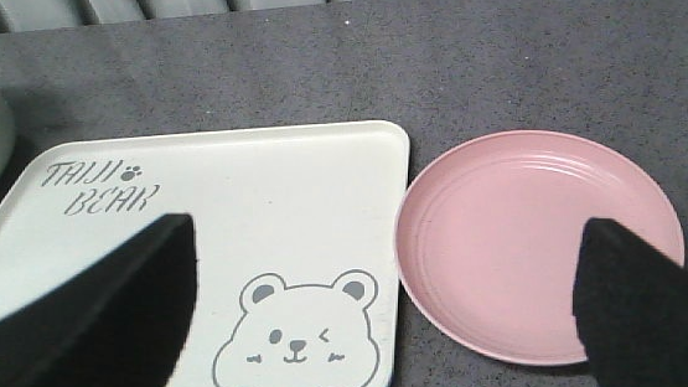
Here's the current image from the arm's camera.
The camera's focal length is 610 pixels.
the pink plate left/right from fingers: Right 8.2 centimetres.
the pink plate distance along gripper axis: 30.8 centimetres.
